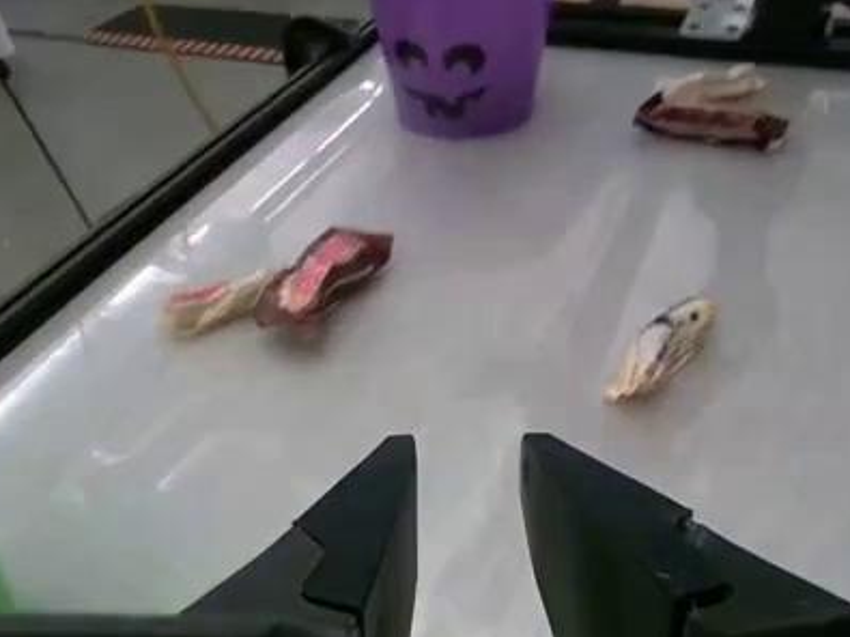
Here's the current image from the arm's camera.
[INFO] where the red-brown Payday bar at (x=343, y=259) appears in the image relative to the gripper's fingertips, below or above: above
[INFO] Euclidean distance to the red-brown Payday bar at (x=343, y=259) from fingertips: 30 centimetres
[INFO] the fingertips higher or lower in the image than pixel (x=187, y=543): higher
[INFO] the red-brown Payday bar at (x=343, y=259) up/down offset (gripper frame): 3 centimetres down
